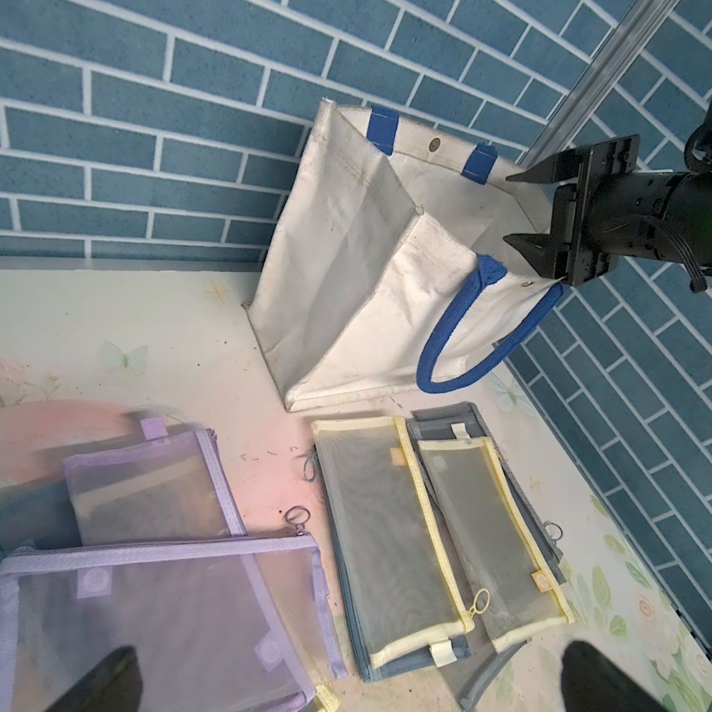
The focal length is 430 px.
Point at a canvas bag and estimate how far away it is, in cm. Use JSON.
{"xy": [396, 282], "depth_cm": 37.6}
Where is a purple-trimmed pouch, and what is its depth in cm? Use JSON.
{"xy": [218, 611], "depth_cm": 32.9}
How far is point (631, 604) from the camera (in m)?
0.58
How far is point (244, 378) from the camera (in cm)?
47.4
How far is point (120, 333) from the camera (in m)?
0.43
